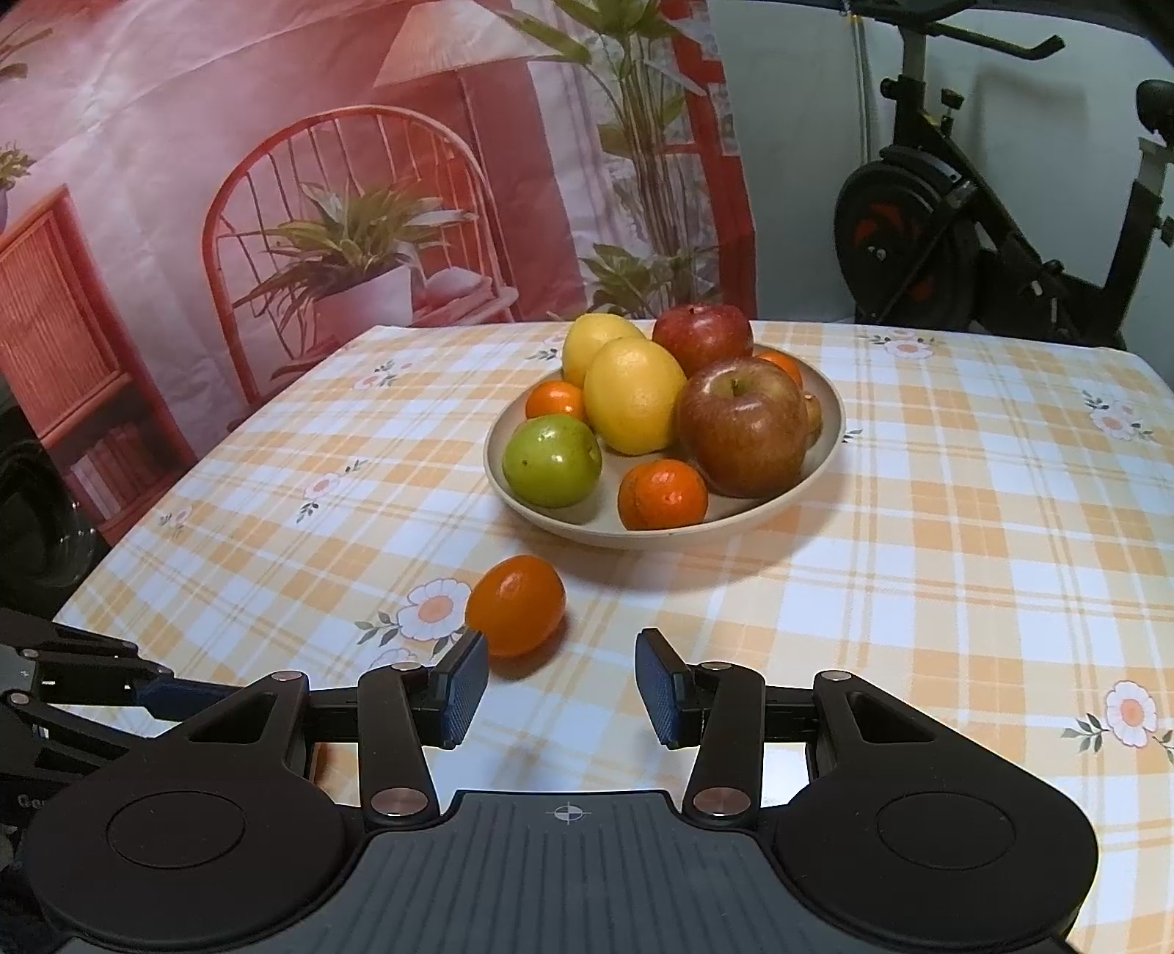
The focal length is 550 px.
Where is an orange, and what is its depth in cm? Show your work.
Position in the image: (519, 601)
Opposite edges: (489, 570), (544, 640)
Apparent size = √((544 - 489)² + (640 - 570)²) = 89 px
Physical size ≈ 3.5 cm
Distance from the camera = focal length · physical size / apparent size = 550 · 3.5 / 89 = 21.6 cm
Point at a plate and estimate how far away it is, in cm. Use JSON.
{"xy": [748, 514], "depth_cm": 21.0}
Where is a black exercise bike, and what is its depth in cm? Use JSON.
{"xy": [931, 249], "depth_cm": 89.3}
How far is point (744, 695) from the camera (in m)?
0.09
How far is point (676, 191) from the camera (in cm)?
80.0
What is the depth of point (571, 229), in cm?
76.8
